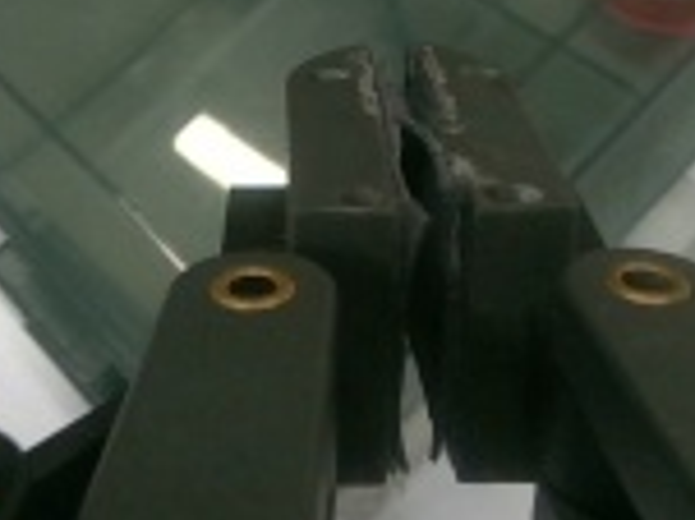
- camera to pixel (683, 370) distance pls
(in inches)
- around 2.6 inches
- In terms of distance from the camera, by what margin does pixel (163, 20) exceed pixel (296, 269) (inches)?
- around 4.5 inches
- Could you check which is nearer to the camera, pixel (89, 195) or pixel (356, 98)?
- pixel (356, 98)
